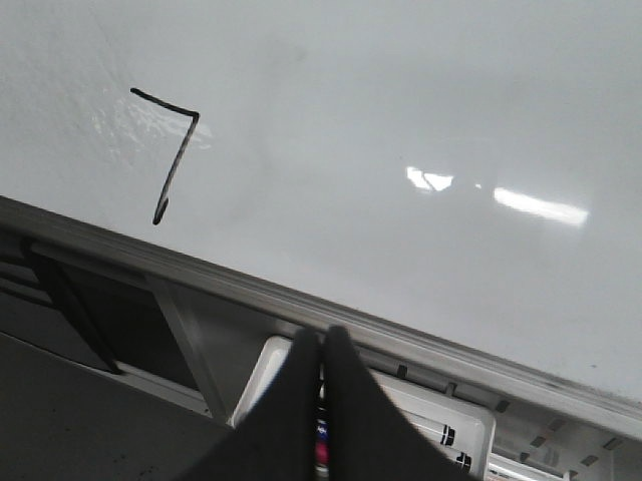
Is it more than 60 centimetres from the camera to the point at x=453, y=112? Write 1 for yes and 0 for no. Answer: 0
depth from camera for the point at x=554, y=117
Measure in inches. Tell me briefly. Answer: From the viewpoint of this photo, the point at x=554, y=117 is 9.7 inches away.
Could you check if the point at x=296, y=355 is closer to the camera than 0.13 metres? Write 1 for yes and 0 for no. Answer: 1
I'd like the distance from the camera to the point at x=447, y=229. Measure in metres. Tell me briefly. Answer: The range from the camera to the point at x=447, y=229 is 0.268 metres.
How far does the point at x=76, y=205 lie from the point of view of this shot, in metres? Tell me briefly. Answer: Relative to the camera, the point at x=76, y=205 sits at a depth of 0.333 metres.
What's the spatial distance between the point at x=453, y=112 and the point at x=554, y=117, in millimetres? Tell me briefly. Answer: The point at x=453, y=112 and the point at x=554, y=117 are 48 millimetres apart.
